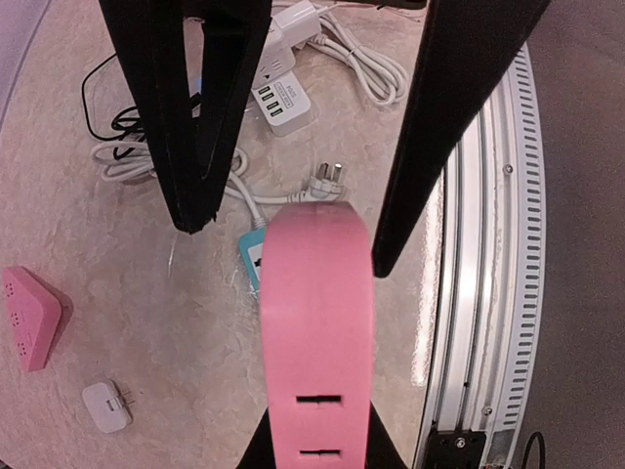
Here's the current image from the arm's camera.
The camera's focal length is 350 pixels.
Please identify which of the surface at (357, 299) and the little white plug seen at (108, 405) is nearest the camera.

The surface at (357, 299) is closer.

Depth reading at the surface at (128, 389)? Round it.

It's roughly 35cm from the lens.

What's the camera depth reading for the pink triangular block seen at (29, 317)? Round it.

Estimated at 33cm.

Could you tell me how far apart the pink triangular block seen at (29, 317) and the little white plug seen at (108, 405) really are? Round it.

The distance is about 15cm.

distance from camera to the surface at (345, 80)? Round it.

Somewhere near 37cm.

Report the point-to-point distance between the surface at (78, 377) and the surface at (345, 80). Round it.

Roughly 51cm.

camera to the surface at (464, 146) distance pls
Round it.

The depth is 35cm.

